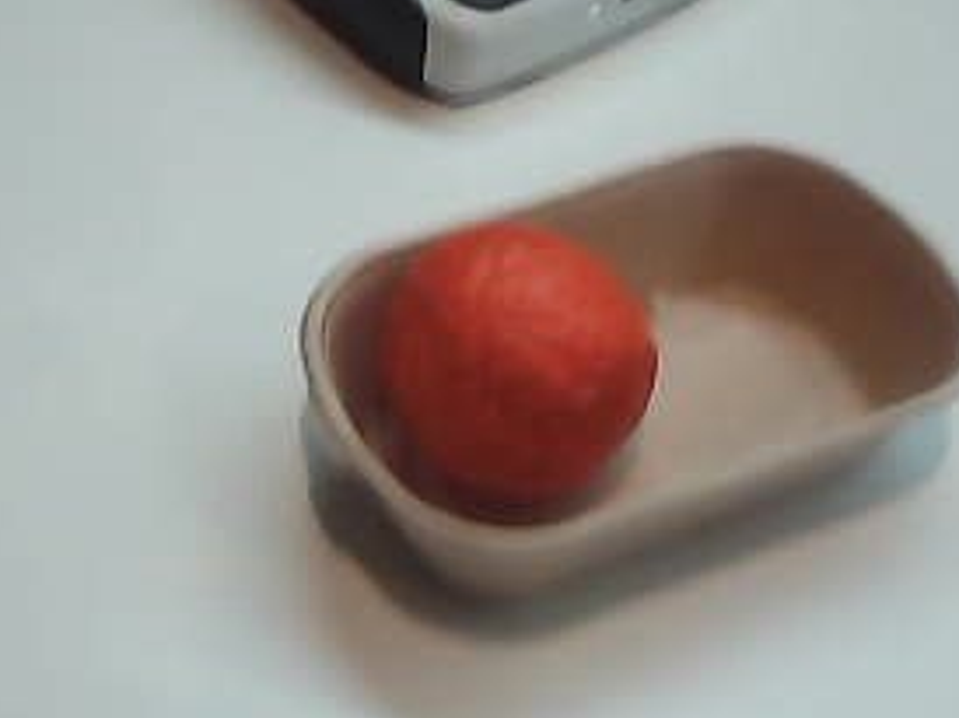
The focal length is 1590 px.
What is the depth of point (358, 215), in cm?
53.8
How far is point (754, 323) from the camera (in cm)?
50.4
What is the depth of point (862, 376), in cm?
48.2
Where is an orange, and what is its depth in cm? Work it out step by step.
Pixel: (516, 341)
Endpoints: (420, 252), (606, 461)
Apparent span = √((606 − 420)² + (461 − 252)²) = 280 px
Physical span ≈ 7.4 cm
Depth = focal length × physical span / apparent span = 1590 × 7.4 / 280 = 42.0 cm
